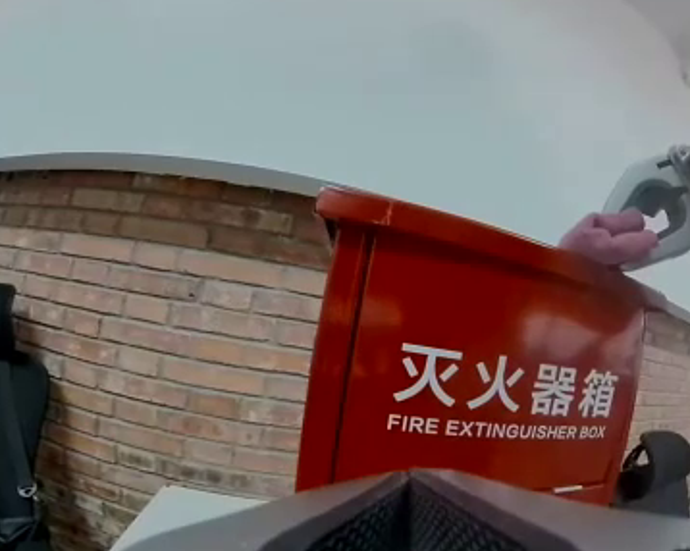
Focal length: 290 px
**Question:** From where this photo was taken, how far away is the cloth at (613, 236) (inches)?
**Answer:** 7.2 inches

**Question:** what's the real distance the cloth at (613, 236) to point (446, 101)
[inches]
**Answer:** 21.4 inches

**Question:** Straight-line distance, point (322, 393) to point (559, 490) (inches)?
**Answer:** 9.5 inches

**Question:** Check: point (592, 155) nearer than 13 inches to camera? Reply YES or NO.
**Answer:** NO

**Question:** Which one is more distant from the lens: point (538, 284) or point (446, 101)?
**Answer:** Point (446, 101)

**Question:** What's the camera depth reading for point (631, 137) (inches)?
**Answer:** 26.6 inches

